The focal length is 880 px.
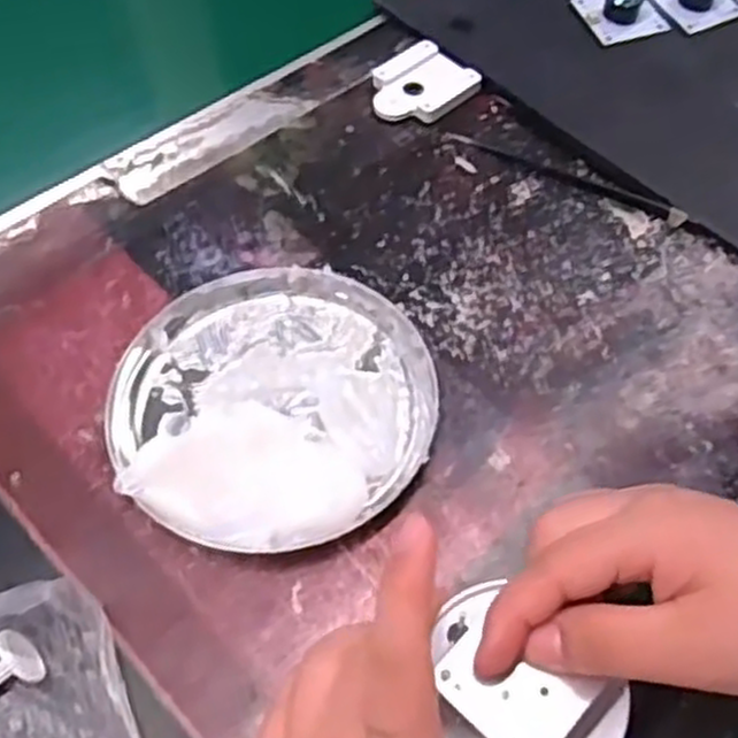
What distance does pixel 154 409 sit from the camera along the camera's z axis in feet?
1.22

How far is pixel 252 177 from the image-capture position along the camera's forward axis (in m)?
0.44

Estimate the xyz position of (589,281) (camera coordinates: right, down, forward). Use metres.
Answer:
(0.104, -0.041, 0.403)

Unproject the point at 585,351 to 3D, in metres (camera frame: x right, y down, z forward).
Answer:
(0.097, -0.008, 0.382)

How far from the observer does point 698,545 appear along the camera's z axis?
9.77 inches

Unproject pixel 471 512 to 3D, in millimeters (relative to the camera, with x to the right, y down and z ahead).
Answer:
(41, 57, 345)

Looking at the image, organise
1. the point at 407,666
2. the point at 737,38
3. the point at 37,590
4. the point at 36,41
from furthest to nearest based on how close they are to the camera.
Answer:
the point at 36,41
the point at 737,38
the point at 37,590
the point at 407,666

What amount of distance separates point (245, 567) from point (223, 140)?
0.23 metres

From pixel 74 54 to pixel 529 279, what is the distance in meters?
0.74

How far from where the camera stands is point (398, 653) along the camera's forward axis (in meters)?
0.24

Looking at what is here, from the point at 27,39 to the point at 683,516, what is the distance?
885 millimetres

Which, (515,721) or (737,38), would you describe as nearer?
(515,721)

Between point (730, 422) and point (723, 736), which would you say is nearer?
point (723, 736)

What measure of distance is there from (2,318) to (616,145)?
0.30m

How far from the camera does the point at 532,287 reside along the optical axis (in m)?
0.40

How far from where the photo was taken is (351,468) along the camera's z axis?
0.35m

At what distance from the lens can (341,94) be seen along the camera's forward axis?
1.550 feet

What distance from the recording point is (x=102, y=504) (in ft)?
1.15

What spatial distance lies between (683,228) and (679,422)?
10.7 centimetres

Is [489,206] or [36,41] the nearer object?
[489,206]

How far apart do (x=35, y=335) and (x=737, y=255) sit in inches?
12.62

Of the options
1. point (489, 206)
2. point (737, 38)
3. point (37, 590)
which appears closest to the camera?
point (37, 590)

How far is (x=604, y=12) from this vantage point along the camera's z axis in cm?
49.0
